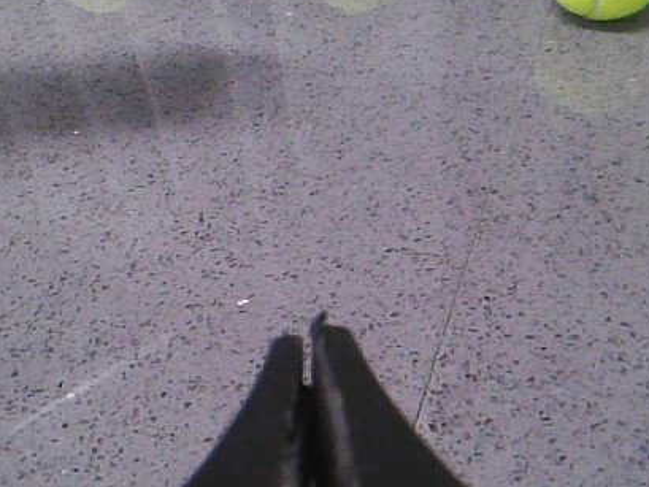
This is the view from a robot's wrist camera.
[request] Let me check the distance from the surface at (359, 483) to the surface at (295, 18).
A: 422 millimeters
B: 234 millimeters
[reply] A
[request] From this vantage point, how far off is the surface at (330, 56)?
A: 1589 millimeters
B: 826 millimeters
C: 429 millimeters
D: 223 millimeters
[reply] C
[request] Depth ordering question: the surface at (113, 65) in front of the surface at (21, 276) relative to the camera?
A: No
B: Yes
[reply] A
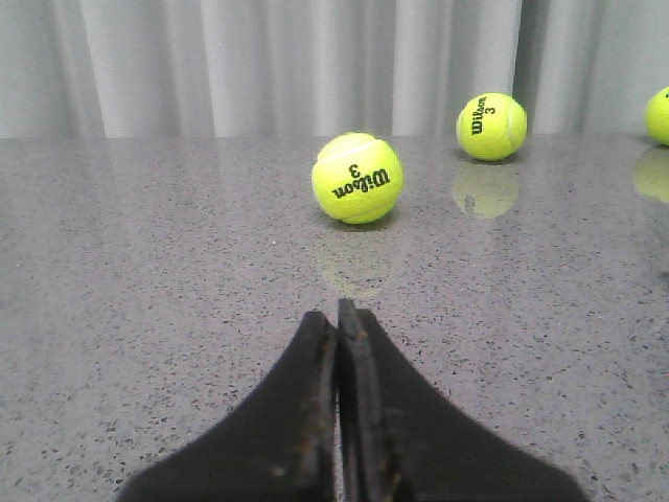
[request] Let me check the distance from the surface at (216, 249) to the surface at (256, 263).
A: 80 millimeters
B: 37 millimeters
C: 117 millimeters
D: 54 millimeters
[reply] B
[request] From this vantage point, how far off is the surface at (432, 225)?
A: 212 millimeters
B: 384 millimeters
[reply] B
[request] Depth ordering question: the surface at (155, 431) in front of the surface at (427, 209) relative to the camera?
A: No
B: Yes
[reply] B
